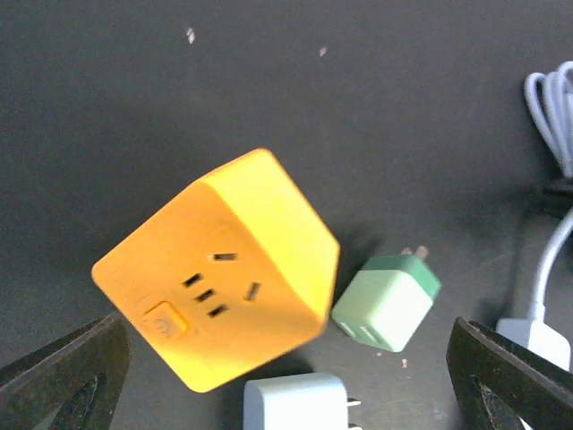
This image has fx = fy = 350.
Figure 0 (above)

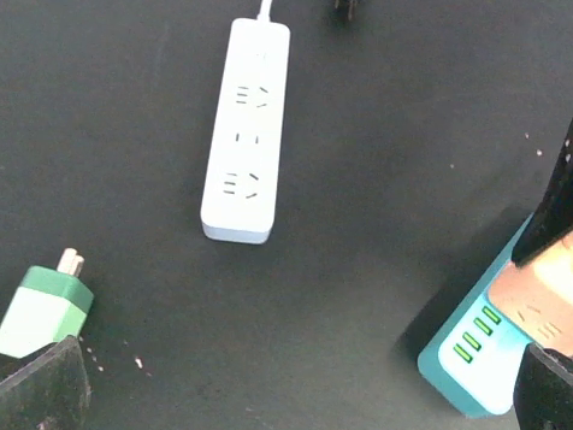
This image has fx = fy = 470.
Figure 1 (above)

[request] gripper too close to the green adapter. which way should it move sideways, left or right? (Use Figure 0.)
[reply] left
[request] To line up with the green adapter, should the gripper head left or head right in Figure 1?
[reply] left
